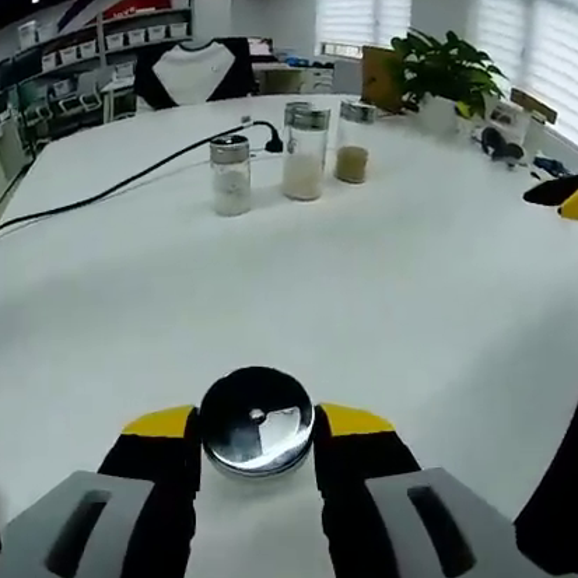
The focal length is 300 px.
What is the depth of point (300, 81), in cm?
256.6
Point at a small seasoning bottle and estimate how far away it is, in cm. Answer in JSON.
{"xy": [230, 151], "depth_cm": 29.1}
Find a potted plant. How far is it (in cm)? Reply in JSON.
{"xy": [438, 74], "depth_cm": 60.3}
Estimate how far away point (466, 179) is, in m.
0.478
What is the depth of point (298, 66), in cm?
259.5
